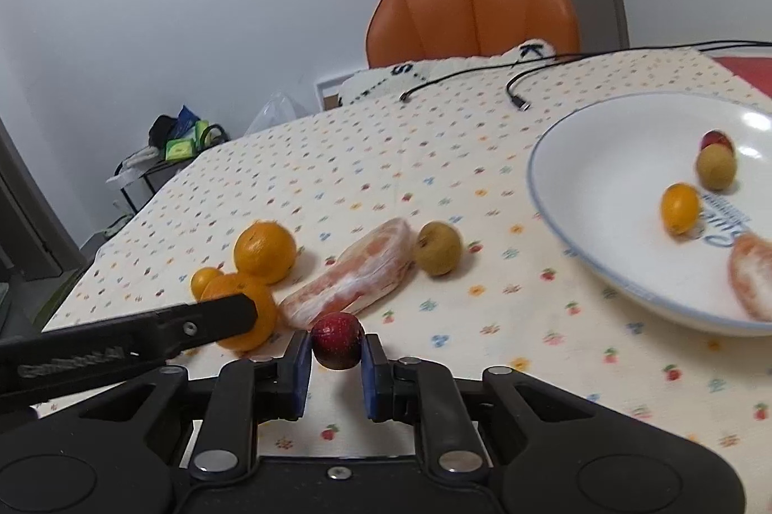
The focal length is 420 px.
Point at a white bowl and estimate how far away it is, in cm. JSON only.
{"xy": [601, 186], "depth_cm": 20.4}
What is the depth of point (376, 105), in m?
0.488
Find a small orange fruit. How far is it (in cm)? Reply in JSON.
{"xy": [681, 206], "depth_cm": 14.9}
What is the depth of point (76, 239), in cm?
245.8
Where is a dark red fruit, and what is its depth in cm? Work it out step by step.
Pixel: (337, 339)
Edge pixels: (337, 312), (337, 370)
Apparent size = 370 - 312 = 58 px
Physical size: about 2.0 cm
Depth = focal length * physical size / apparent size = 420 * 2.0 / 58 = 14.5 cm
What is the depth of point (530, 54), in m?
0.648
